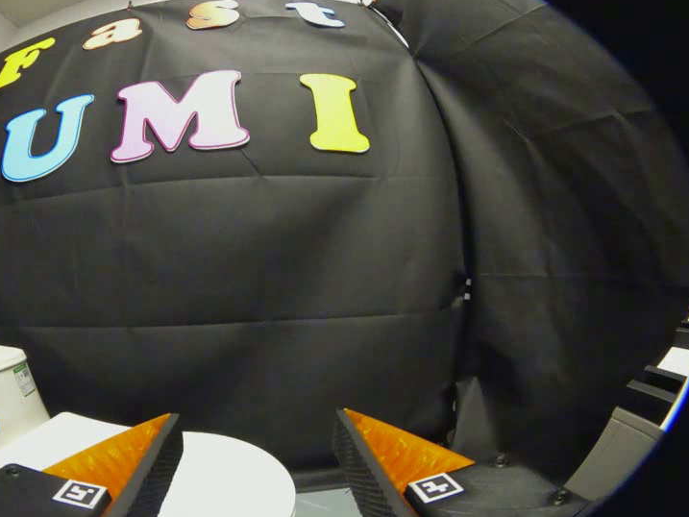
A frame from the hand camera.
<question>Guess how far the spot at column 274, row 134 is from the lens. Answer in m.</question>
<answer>Around 0.791 m</answer>
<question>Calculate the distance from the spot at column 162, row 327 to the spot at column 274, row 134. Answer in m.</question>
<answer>Around 0.675 m</answer>
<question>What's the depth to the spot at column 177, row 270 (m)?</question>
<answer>Around 0.685 m</answer>
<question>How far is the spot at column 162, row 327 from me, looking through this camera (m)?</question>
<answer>Around 0.662 m</answer>
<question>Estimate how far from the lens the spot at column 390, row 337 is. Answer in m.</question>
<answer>Around 0.867 m</answer>
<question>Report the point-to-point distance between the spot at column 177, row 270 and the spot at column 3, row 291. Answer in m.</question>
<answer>Around 0.605 m</answer>
